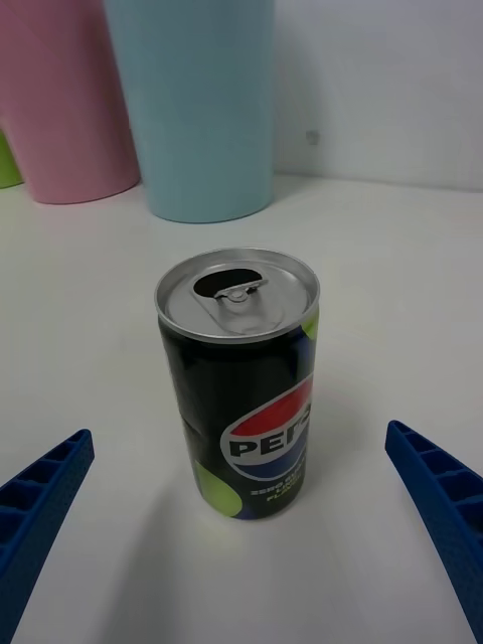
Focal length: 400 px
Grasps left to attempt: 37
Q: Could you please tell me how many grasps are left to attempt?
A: 37 grasps
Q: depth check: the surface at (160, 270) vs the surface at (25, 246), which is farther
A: the surface at (25, 246)
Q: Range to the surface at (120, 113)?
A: 46.9 centimetres
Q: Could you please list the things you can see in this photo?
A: A black drink can, a light blue container, a pink container, a bit of something green, and two dark blue gripper fingers are in view.
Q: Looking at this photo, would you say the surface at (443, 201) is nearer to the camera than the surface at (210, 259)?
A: no
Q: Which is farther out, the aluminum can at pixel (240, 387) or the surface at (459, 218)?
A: the surface at (459, 218)
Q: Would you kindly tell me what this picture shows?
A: The picture shows an opened black soda can standing on a white surface between two blue gripper fingers, with colourful containers behind it.
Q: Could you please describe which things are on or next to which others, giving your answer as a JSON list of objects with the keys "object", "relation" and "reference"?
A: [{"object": "black can", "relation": "on", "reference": "white surface"}, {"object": "light blue container", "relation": "on", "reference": "white surface"}, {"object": "pink container", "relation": "next to", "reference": "light blue container"}]
